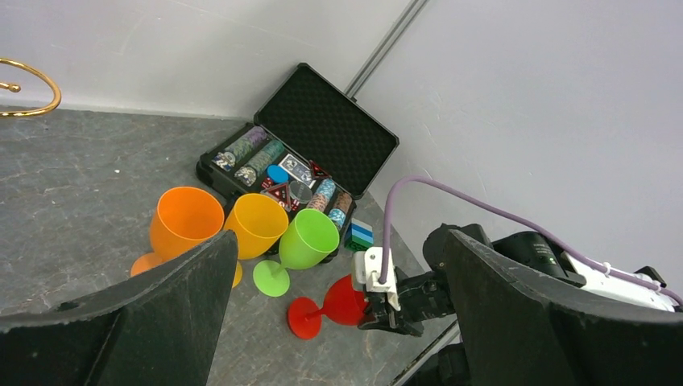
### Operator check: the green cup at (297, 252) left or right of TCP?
To line up with the green cup at (297, 252), the gripper must shift left.

